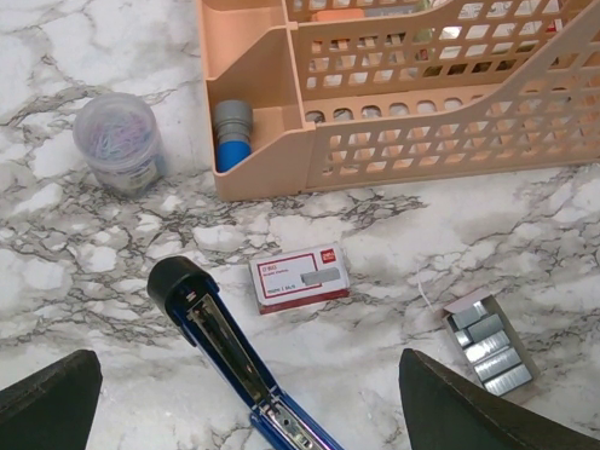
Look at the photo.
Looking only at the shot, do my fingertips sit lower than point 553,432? no
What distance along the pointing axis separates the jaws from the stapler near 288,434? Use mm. 69 mm
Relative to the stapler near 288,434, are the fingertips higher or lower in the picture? higher
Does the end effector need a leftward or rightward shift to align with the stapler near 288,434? right
